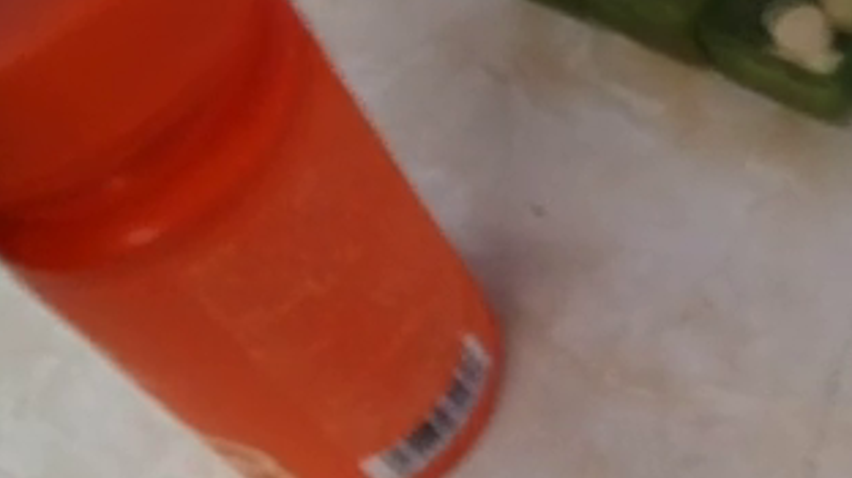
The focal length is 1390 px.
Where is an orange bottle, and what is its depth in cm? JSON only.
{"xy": [75, 47], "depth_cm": 14.1}
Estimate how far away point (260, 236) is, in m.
0.171
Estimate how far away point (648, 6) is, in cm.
24.5
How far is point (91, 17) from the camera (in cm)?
14.1
